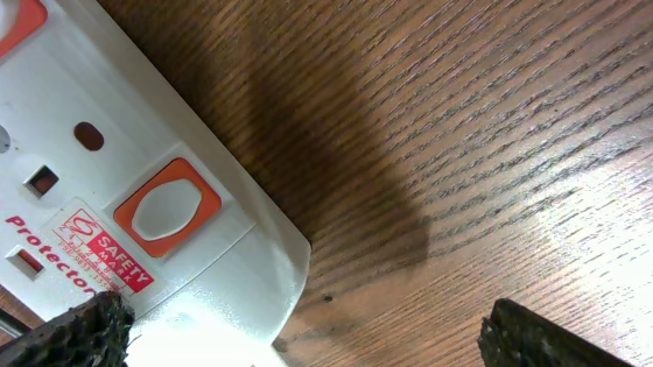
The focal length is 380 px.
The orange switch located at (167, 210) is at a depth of 9cm.
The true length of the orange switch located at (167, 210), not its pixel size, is 2cm.
